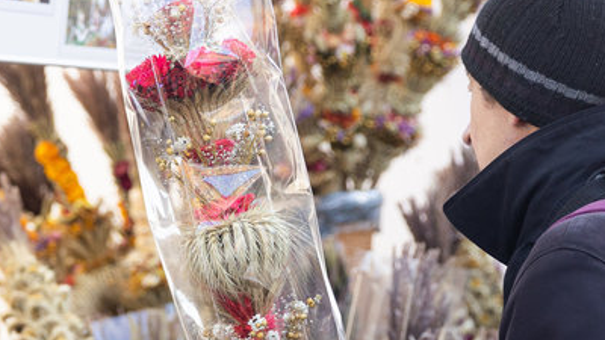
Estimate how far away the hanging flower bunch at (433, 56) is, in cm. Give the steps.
Edge pixels: (433, 31), (433, 82)
True span ~ 14.0 cm
Span in pixels = 82 - 31 = 51 px
Focal length ~ 1200 px
Distance from the camera = focal length * true span / span in pixels = 1200 * 14.0 / 51 = 329.4 cm
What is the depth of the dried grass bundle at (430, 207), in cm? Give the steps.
Edge pixels: (409, 231), (477, 164)
True span ~ 24.9 cm
Span in pixels = sqrt((477 - 409)**2 + (231 - 164)**2) = 95 px
Distance from the camera = focal length * true span / span in pixels = 1200 * 24.9 / 95 = 314.5 cm
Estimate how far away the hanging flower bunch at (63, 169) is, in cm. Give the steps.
Edge pixels: (40, 139), (79, 205)
True span ~ 19.7 cm
Span in pixels = sqrt((79 - 40)**2 + (205 - 139)**2) = 77 px
Distance from the camera = focal length * true span / span in pixels = 1200 * 19.7 / 77 = 307.0 cm
